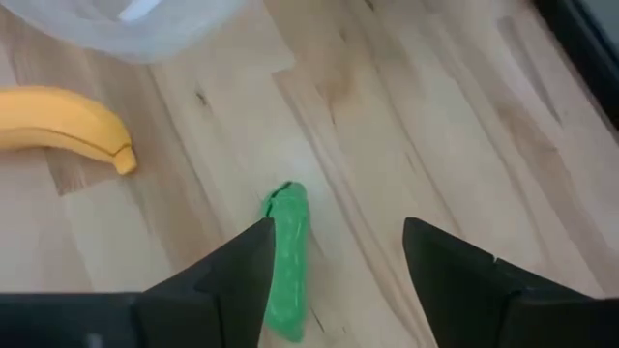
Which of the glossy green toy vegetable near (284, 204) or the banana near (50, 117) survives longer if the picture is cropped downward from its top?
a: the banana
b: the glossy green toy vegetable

b

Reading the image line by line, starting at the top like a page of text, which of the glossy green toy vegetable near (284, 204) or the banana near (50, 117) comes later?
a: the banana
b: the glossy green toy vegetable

b

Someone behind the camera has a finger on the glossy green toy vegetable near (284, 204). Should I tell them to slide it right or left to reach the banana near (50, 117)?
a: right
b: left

b

